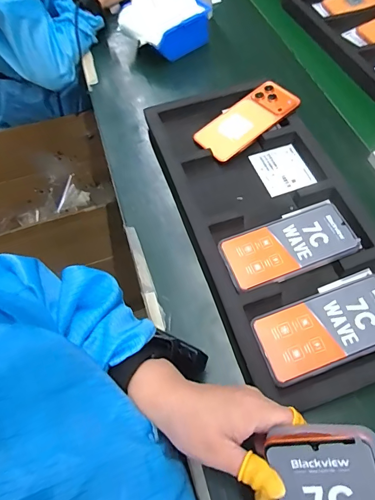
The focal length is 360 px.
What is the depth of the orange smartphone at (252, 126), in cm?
56.4
